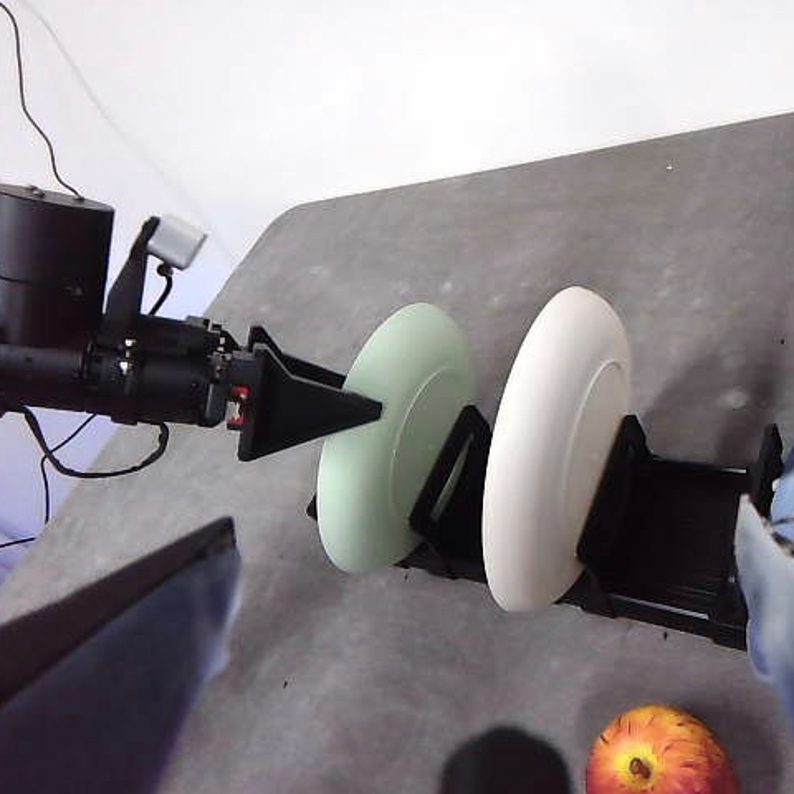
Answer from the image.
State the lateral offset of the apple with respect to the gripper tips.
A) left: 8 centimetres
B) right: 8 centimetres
B
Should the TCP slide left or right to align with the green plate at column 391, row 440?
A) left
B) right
A
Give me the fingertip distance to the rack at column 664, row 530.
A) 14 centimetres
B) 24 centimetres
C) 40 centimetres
C
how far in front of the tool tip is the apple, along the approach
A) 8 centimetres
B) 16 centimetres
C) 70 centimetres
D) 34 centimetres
B
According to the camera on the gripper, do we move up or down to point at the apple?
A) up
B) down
B
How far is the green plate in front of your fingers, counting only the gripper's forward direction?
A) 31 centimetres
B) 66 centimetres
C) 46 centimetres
A
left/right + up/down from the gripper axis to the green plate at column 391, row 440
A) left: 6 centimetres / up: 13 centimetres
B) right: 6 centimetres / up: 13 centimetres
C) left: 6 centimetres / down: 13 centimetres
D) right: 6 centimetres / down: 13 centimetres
C
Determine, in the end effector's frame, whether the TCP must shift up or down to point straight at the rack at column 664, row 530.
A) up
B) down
B
